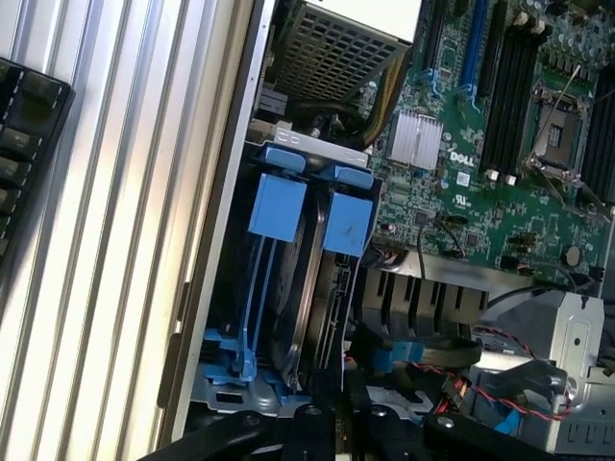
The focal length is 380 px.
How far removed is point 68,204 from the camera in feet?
0.916

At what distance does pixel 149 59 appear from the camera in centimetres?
29.0

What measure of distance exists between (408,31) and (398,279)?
14.5cm

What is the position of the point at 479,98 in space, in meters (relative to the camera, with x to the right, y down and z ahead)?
(0.158, -0.125, 0.344)

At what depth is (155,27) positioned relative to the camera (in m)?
0.290

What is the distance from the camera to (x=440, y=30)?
12.75 inches

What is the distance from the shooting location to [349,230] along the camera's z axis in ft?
0.556

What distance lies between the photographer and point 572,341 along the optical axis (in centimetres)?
28.1

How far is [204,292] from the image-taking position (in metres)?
0.140

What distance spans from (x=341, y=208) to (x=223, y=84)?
0.198 meters

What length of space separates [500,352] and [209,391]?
0.209 meters

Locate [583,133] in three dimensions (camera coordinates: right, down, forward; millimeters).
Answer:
(281, -104, 379)

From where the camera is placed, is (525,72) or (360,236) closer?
(360,236)

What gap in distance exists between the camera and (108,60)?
0.924ft

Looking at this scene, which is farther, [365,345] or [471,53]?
[471,53]

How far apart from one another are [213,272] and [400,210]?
221 millimetres

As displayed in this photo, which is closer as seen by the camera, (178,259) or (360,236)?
(360,236)

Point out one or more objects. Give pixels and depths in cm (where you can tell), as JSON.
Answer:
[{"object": "disk", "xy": [277, 206], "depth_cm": 16.1}, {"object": "flat blue cable", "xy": [413, 351]}]
